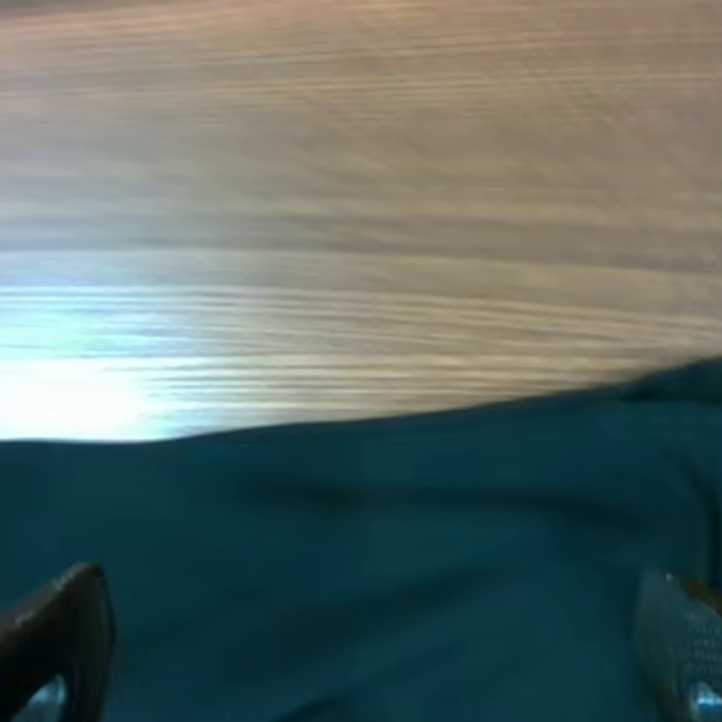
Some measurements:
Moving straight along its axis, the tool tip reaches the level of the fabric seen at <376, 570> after 9 centimetres.
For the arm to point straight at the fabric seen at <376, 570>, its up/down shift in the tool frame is 7 centimetres down.
